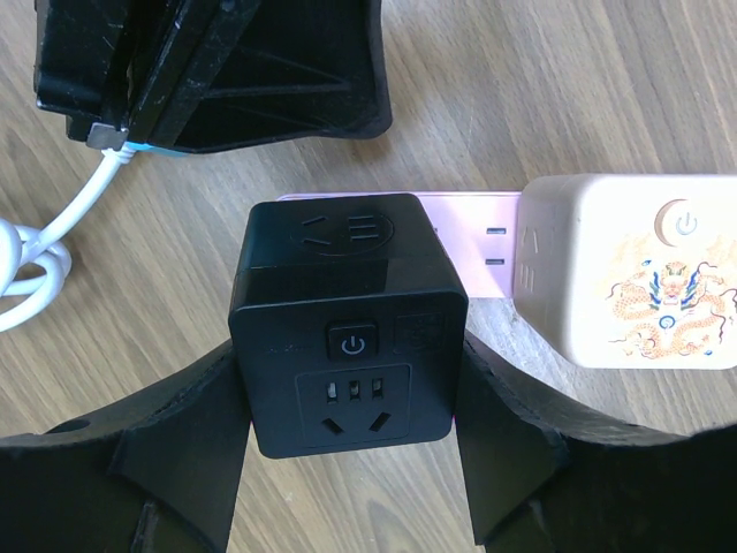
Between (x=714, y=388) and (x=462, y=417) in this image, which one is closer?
(x=462, y=417)

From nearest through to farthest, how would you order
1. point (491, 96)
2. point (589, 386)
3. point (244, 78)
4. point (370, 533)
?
1. point (244, 78)
2. point (491, 96)
3. point (589, 386)
4. point (370, 533)

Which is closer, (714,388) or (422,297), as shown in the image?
(422,297)

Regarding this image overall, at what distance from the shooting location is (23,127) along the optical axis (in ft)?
0.710

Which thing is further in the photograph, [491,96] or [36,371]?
[36,371]

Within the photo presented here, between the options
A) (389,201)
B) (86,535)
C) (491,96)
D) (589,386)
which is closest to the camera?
(86,535)

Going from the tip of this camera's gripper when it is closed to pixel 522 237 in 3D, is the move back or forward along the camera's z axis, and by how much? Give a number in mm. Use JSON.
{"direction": "forward", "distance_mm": 21}

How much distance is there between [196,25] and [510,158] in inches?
6.14

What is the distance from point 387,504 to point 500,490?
17.3 cm

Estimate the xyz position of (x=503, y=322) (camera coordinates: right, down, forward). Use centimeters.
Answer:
(6.4, 2.0, 21.9)

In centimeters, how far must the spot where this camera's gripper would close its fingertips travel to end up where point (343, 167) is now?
9.4

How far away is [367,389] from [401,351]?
1.6 centimetres

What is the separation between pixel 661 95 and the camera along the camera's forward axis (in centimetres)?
19.5

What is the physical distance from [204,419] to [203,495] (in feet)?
0.054

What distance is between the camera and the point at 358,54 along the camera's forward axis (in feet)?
0.382

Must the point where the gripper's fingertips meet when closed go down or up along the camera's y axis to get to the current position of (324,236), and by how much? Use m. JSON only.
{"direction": "up", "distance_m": 0.031}

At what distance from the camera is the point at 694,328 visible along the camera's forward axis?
127 millimetres

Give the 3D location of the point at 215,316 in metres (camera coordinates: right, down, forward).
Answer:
(-0.078, 0.018, 0.228)

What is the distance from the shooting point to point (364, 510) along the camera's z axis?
245 mm

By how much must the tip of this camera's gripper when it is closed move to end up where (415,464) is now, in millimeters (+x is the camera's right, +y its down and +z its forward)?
(28, 77, 88)

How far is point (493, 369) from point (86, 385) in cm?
22.9

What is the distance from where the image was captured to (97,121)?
0.090 m

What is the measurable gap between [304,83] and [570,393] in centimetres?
19.0

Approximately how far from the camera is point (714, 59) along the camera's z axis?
0.191 metres

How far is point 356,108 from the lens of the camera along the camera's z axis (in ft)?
0.455

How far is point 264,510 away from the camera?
0.249 metres

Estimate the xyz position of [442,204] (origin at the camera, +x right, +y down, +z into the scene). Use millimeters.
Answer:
(29, -30, 183)
